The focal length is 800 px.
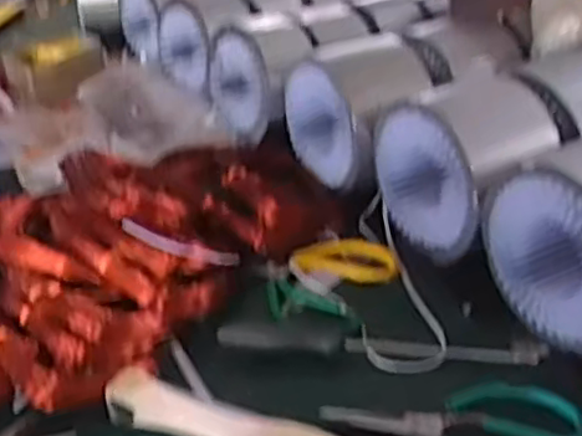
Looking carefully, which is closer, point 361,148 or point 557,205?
point 557,205

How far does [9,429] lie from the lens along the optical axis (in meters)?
0.620

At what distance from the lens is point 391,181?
0.793m

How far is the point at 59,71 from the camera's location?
1181mm

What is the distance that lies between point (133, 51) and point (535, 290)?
0.822 m

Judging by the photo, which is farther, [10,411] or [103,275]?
[103,275]

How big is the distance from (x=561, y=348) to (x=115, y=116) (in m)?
0.684

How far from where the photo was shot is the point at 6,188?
0.942 meters

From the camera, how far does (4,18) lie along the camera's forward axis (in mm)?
1532

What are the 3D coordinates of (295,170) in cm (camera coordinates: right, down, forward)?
(0.5, -5.7, 95.2)

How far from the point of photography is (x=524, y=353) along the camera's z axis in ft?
2.131

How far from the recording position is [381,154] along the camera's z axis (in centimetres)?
80.2

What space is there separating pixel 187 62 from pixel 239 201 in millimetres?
383

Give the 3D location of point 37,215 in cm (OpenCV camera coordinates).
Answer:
(-25.0, -0.3, 78.7)

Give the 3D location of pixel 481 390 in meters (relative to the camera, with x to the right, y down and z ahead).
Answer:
(0.143, 0.129, 0.603)

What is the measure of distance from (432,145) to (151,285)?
0.928 ft

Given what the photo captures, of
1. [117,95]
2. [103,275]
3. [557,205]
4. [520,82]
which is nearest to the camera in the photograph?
[557,205]

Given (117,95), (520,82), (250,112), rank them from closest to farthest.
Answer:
(520,82) < (250,112) < (117,95)

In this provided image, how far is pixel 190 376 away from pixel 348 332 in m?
0.138

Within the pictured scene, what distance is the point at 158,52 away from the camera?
1194 millimetres

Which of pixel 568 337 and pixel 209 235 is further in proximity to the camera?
pixel 209 235

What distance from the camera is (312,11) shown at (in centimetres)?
105.6

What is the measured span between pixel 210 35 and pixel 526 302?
0.547 meters
